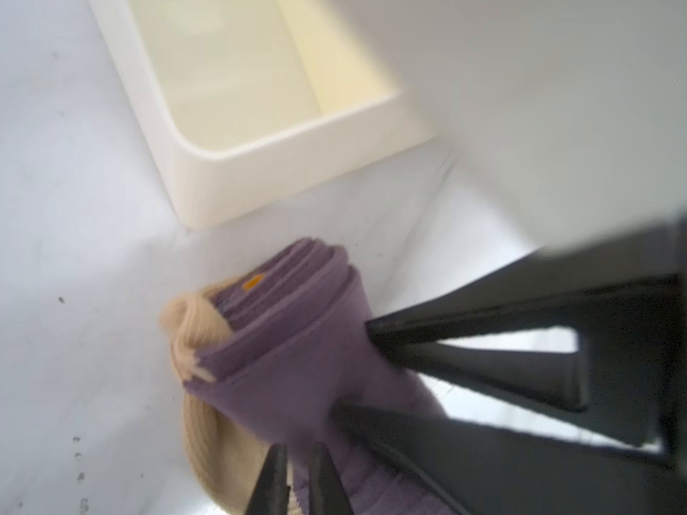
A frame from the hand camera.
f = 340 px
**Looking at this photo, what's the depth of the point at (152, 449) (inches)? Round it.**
about 4 in

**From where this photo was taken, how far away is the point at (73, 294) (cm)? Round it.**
about 11 cm

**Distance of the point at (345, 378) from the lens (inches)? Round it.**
about 4 in

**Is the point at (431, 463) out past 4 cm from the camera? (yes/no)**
yes

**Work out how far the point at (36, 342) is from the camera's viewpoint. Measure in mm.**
about 99 mm

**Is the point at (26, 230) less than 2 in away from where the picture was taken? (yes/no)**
no

